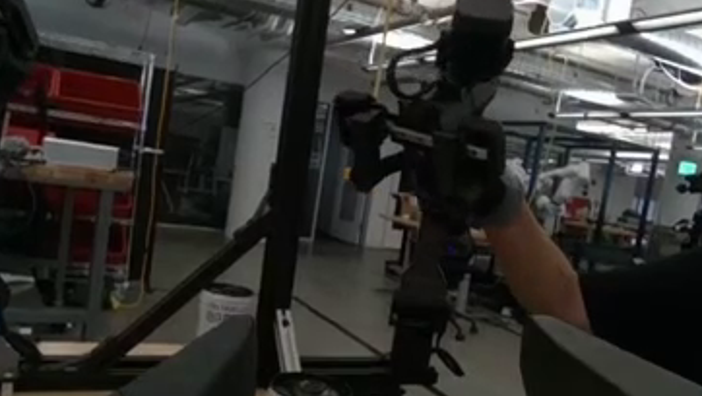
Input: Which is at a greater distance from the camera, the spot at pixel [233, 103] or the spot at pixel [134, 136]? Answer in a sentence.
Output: The spot at pixel [233, 103] is the farther one.
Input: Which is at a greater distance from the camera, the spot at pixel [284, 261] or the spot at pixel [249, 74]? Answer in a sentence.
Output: The spot at pixel [249, 74] is the farther one.
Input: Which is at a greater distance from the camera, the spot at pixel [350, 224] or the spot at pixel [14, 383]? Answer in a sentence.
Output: The spot at pixel [350, 224] is the farther one.
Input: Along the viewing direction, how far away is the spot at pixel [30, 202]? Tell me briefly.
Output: Depth: 3.45 m.
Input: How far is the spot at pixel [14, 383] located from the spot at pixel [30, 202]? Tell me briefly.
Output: Close to 3.10 m.
